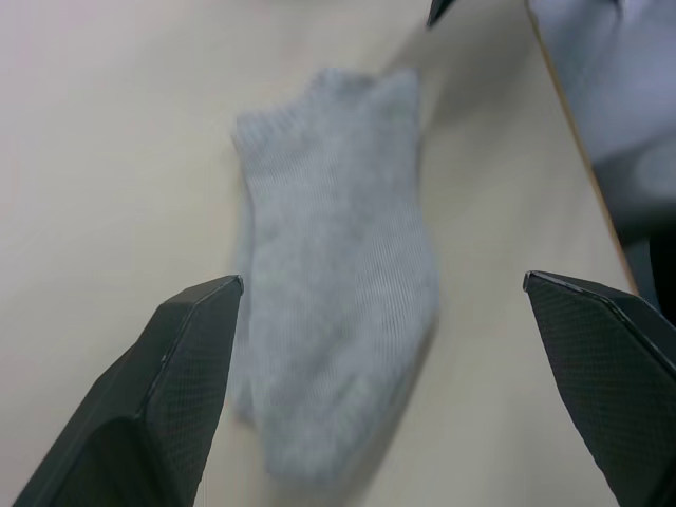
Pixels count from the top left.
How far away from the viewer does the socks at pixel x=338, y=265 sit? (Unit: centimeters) 15.1
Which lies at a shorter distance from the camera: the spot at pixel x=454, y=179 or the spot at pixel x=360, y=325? spot at pixel x=360, y=325
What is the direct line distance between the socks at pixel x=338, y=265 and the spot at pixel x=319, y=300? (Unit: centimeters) 1.5
